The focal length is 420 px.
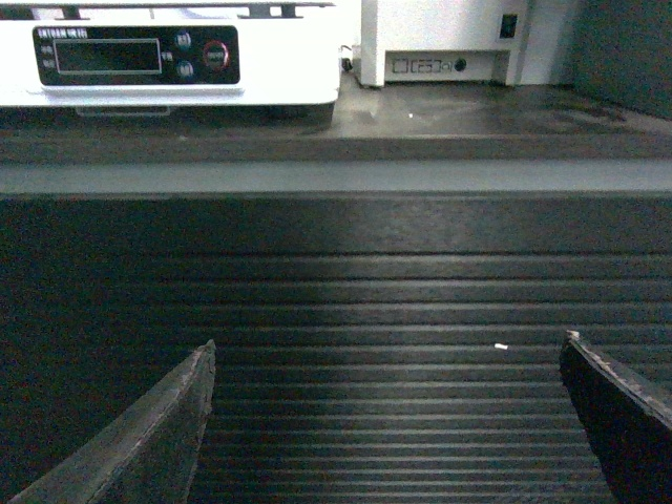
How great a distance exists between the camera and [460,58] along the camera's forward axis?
47.4cm

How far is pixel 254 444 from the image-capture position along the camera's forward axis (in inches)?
16.52

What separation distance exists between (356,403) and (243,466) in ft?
0.523

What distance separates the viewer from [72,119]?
11.56 inches

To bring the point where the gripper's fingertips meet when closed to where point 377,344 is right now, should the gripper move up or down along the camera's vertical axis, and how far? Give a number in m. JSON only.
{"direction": "down", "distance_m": 0.046}

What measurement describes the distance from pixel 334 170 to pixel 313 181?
16 mm

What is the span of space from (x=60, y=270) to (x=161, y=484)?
28.8 centimetres

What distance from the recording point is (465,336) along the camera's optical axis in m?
0.337

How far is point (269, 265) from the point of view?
0.302m

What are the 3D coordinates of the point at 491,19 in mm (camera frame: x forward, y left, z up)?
(442, -157, 256)

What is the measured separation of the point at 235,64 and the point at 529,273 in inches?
9.98

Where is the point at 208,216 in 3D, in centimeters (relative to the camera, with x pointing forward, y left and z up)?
(28.6, 9.2, 3.0)

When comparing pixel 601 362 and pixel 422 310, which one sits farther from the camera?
pixel 422 310

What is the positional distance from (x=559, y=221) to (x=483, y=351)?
121 millimetres

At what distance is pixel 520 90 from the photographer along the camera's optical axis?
43.6 cm

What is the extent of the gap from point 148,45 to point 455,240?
0.243m

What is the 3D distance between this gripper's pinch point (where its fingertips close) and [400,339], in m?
0.245

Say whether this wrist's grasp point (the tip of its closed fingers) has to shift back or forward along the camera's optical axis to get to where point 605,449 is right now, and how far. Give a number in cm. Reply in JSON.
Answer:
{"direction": "back", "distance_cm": 1.9}

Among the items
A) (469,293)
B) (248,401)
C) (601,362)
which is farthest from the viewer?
(248,401)

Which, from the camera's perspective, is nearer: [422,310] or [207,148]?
[207,148]

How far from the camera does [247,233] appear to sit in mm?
290

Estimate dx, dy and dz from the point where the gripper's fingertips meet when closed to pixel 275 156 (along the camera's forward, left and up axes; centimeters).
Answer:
(17.4, 5.4, 9.1)

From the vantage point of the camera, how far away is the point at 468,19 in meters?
0.443

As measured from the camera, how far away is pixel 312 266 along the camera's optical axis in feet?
0.997

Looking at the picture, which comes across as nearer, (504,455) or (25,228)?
(25,228)

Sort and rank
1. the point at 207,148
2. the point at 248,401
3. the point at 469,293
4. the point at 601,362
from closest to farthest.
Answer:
the point at 601,362 → the point at 207,148 → the point at 469,293 → the point at 248,401

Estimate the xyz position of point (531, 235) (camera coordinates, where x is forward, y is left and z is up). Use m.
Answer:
(0.296, -0.133, 0.017)
